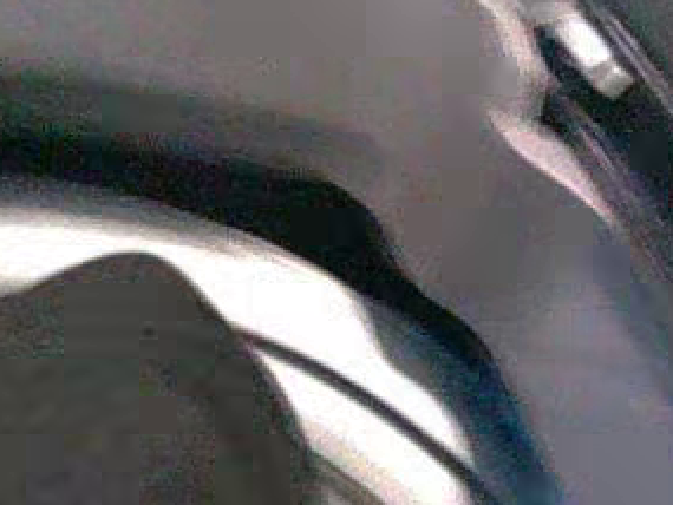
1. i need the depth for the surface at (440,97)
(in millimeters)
approximately 317 mm
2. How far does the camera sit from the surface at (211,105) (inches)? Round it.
approximately 12 in
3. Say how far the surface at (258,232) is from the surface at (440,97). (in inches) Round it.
approximately 4 in
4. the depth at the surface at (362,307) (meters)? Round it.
approximately 0.37 m
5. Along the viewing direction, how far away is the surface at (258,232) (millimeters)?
approximately 362 mm
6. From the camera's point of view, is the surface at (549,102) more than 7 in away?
yes
